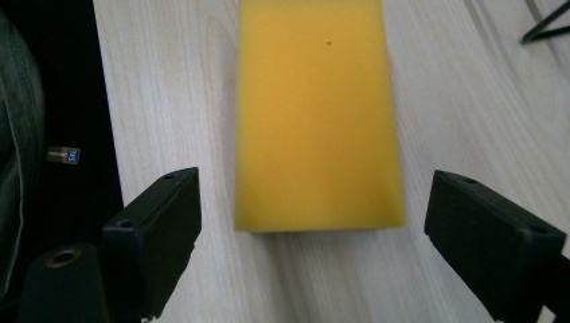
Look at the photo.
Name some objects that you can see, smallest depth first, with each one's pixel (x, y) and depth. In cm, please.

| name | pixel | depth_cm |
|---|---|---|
| yellow sponge block | [317, 146] | 12.3 |
| black metal stand | [537, 32] | 17.2 |

